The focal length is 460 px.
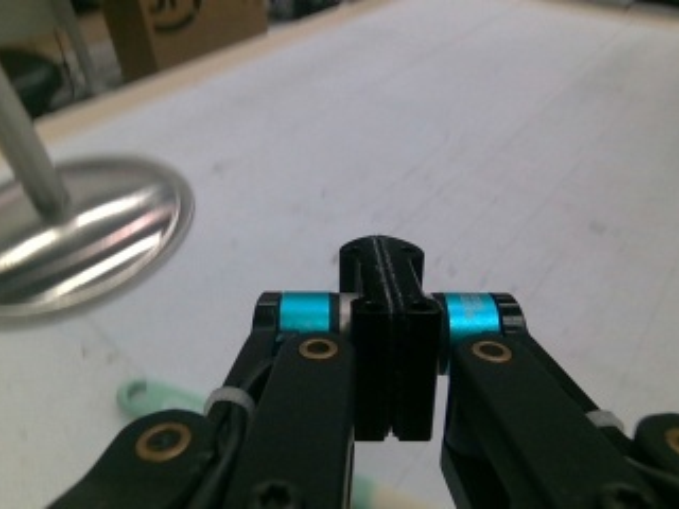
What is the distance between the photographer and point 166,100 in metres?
0.391

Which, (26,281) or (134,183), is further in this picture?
(134,183)

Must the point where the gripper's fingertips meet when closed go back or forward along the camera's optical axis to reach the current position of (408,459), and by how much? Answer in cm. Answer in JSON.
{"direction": "forward", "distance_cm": 5.6}

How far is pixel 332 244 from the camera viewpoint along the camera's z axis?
0.833 ft

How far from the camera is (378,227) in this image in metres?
0.265

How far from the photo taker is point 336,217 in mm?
272

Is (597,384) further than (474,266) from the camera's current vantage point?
No

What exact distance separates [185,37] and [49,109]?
72.4 cm

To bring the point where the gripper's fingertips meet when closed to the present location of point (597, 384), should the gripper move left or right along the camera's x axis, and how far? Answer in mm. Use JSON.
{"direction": "right", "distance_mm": 98}

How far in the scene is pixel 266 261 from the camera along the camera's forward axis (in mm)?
245

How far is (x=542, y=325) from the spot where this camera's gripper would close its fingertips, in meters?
0.132

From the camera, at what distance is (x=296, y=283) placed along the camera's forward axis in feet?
0.767

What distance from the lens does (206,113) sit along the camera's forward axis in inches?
14.66

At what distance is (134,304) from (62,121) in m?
0.229

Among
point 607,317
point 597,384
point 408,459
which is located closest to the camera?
point 408,459

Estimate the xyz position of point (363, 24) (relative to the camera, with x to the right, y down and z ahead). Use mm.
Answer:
(28, -266, 532)

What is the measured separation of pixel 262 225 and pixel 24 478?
158 mm

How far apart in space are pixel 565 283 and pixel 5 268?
0.285 m

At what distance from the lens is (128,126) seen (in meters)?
0.358

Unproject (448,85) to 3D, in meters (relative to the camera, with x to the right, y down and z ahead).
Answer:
(0.095, -0.147, 0.402)

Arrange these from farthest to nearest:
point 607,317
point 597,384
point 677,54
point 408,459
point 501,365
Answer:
point 677,54 > point 607,317 > point 597,384 > point 408,459 > point 501,365

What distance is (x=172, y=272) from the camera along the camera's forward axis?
0.788 feet

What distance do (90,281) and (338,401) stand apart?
21.4 centimetres

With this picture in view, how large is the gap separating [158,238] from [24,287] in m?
0.068

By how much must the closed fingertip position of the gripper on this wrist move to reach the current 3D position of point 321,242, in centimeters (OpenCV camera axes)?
(-1.8, -1.4, 14.2)

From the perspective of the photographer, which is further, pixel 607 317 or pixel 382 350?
pixel 607 317

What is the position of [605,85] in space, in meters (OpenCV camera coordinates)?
(0.231, -0.146, 0.399)
